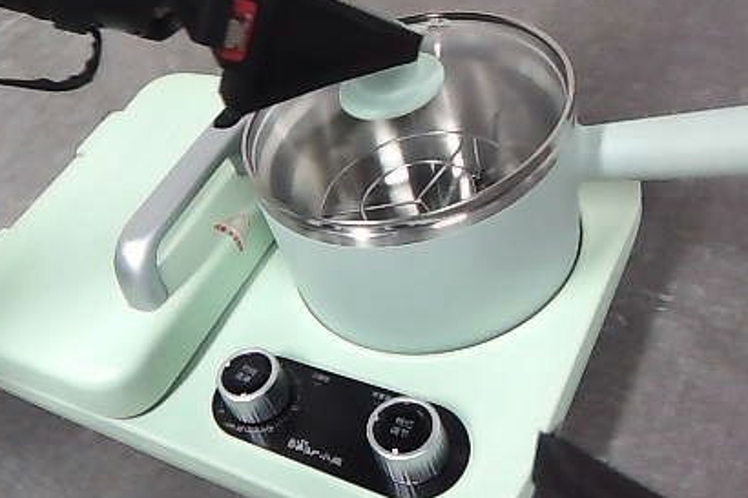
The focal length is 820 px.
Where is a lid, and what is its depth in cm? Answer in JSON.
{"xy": [464, 101], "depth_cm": 39.2}
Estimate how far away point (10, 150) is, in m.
0.781
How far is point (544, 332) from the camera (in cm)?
39.2
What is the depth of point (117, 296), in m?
0.457
